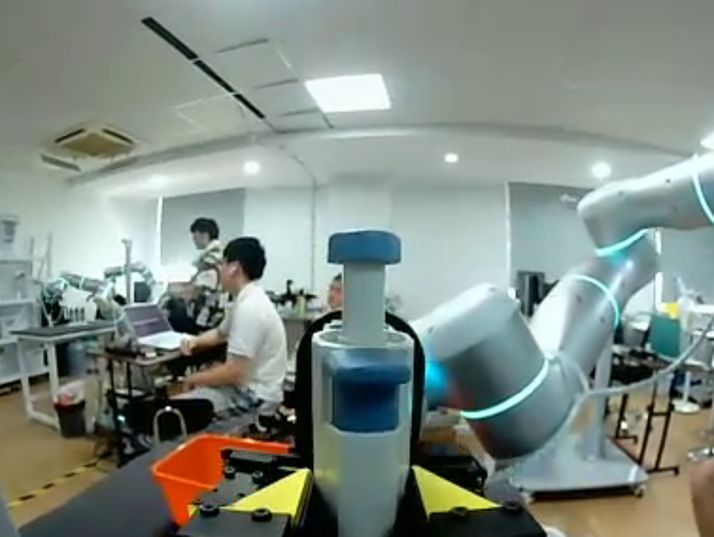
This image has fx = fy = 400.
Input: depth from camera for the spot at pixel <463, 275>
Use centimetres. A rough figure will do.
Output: 516 centimetres
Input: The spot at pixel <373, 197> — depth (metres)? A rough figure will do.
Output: 5.35 metres
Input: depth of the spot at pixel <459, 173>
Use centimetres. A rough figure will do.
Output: 494 centimetres
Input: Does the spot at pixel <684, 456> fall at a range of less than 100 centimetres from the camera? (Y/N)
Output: N
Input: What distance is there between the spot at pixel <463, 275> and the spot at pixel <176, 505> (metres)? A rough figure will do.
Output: 5.03 metres
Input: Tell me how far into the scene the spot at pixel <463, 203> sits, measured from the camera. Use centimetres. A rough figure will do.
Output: 522 centimetres
